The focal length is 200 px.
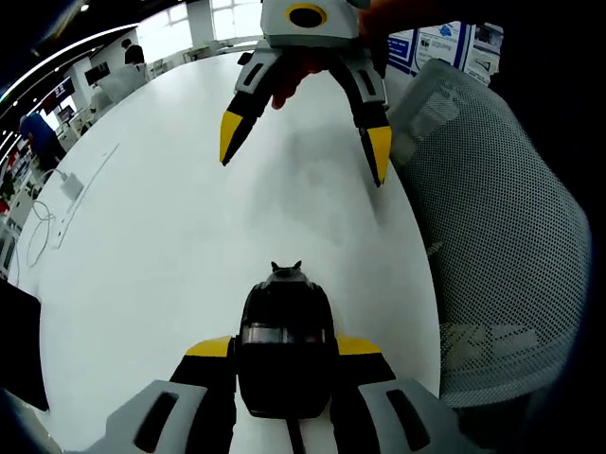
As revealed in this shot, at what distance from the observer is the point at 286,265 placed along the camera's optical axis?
0.181 m

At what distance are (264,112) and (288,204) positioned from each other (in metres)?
0.244

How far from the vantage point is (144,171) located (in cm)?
25.4

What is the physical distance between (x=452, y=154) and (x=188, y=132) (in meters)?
0.429

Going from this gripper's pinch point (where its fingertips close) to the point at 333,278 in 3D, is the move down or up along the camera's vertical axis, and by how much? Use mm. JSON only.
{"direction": "up", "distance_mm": 23}

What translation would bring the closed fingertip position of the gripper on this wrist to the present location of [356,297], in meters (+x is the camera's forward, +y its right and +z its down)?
(0.051, 0.054, -0.007)

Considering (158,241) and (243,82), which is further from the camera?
(158,241)

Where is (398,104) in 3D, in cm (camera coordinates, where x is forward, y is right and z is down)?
(25.9, 18.8, -23.7)

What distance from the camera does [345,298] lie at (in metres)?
0.166

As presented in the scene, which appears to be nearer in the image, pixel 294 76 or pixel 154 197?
pixel 294 76

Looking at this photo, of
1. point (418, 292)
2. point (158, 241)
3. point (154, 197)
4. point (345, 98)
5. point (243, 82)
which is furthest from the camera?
point (345, 98)

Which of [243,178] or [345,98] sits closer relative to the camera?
[243,178]

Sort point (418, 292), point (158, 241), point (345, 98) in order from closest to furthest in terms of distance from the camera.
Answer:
point (418, 292), point (158, 241), point (345, 98)

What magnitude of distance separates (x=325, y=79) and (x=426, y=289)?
0.630 m

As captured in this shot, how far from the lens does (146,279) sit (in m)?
0.168

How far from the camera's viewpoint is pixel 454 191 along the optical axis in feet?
0.599

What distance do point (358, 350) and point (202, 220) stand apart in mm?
192

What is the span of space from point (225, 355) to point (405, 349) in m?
0.155

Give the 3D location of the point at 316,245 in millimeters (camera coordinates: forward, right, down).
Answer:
(191, 24, 6)

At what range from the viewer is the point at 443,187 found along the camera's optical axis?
0.652 feet

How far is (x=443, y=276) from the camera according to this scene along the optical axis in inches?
7.23

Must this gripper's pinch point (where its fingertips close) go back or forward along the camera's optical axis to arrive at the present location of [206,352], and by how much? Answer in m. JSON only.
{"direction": "back", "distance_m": 0.038}

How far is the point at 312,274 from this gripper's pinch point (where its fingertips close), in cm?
6.8

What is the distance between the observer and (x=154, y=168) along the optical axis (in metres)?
0.255

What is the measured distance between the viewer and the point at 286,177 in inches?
9.31

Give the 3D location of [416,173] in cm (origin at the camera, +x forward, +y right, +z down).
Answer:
(25.0, 18.8, -9.9)

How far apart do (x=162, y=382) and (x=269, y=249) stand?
5.90 inches
